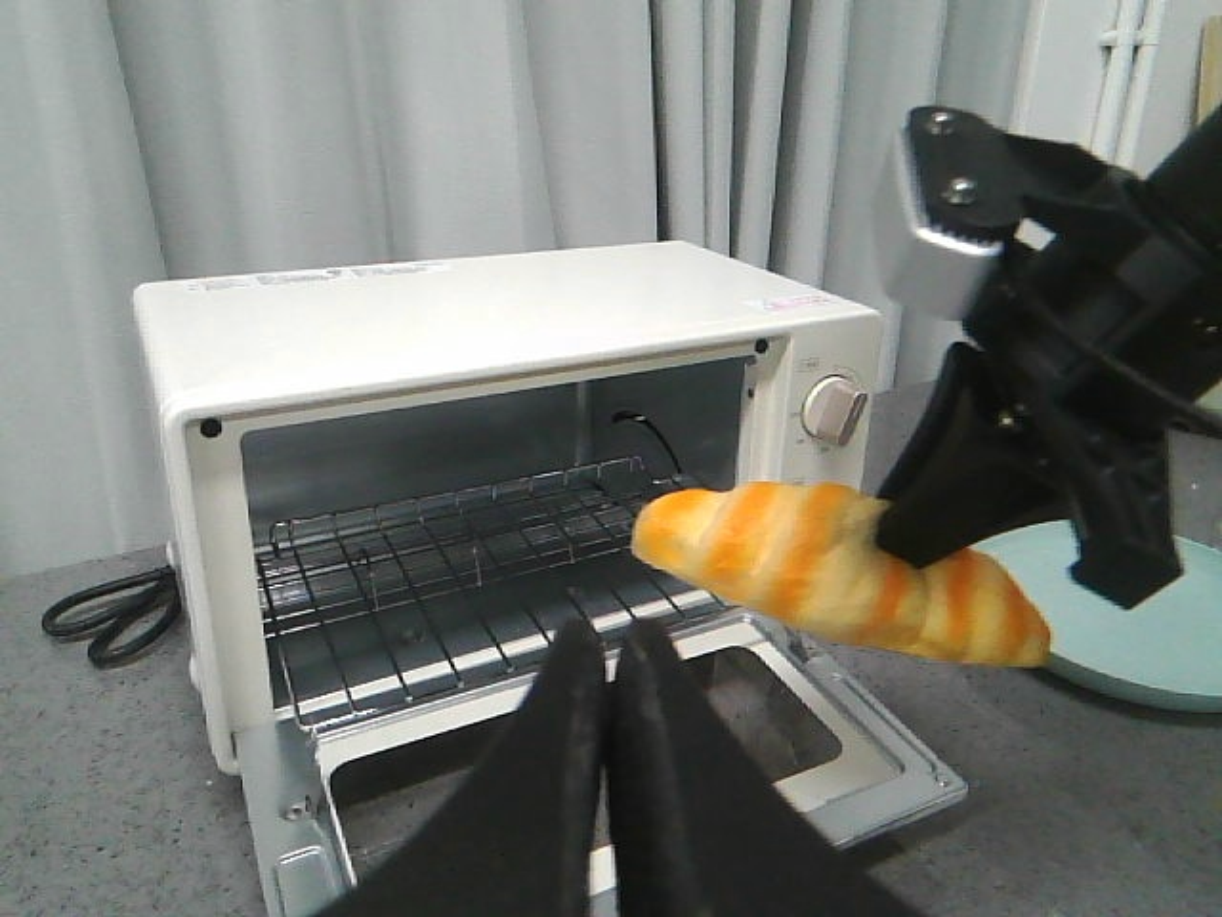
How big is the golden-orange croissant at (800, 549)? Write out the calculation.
Physical size: about 14.0 cm
Opposite edges: (665, 496), (1047, 645)
Size in pixels = sqrt((1047 - 665)^2 + (645 - 496)^2) = 410 px
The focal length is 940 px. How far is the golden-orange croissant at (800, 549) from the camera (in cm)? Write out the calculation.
Depth = focal length * physical size / size in pixels = 940 * 14.0 / 410 = 32.1 cm
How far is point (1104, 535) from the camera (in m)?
0.245
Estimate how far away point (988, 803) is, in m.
0.457
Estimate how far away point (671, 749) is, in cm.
8.2
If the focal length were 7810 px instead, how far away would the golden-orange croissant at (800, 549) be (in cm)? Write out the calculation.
Depth = focal length * physical size / size in pixels = 7810 * 14.0 / 410 = 266.7 cm
